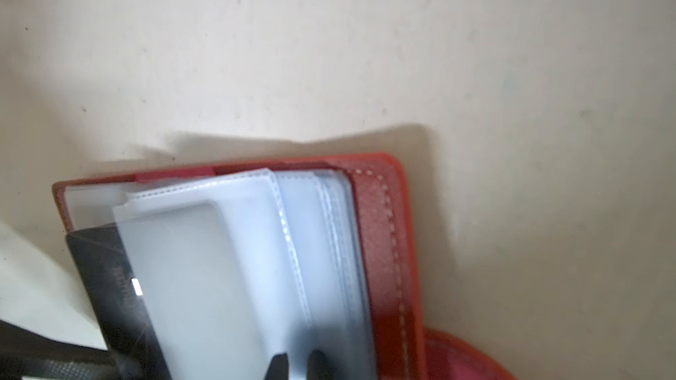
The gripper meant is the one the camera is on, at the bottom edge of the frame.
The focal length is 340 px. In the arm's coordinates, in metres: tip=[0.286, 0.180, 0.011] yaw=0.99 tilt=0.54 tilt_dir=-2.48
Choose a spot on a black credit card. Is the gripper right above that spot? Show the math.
Black credit card: pixel (116, 273)
Spot straight below the gripper: (304, 363)
Gap right in the picture ≈ -0.069 m
Gap up in the picture ≈ 0.012 m
Picture right, in the arm's axes = (cos(yaw), sin(yaw)) = (cos(0.99), sin(0.99)) = (0.549, 0.836)
Picture up, in the arm's axes = (-sin(yaw), cos(yaw)) = (-0.836, 0.549)
Move = gap right × picture right + gap up × picture up = -0.069 × (0.549, 0.836) + 0.012 × (-0.836, 0.549) = (-0.048, -0.051) m
Target = tip + move = (0.286, 0.180) + (-0.048, -0.051) = (0.238, 0.129) m
Length of the move = √((-0.048)² + (-0.051)²) = 0.070 m
Lined up (within 0.02 m)? 0.070 ≥ 0.02, so no
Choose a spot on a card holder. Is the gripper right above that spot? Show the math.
Card holder: pixel (382, 252)
Spot straight below the gripper: (304, 363)
Gap right in the picture ≈ 0.021 m
Gap up in the picture ≈ 0.040 m
Picture right, in the arm's axes = (cos(yaw), sin(yaw)) = (cos(0.99), sin(0.99)) = (0.549, 0.836)
Picture up, in the arm's axes = (-sin(yaw), cos(yaw)) = (-0.836, 0.549)
Move = gap right × picture right + gap up × picture up = 0.021 × (0.549, 0.836) + 0.040 × (-0.836, 0.549) = (-0.022, 0.040) m
Target = tip + move = (0.286, 0.180) + (-0.022, 0.040) = (0.264, 0.220) m
Length of the move = √((-0.022)² + 0.040²) = 0.046 m
Lined up (within 0.02 m)? 0.046 ≥ 0.02, so no
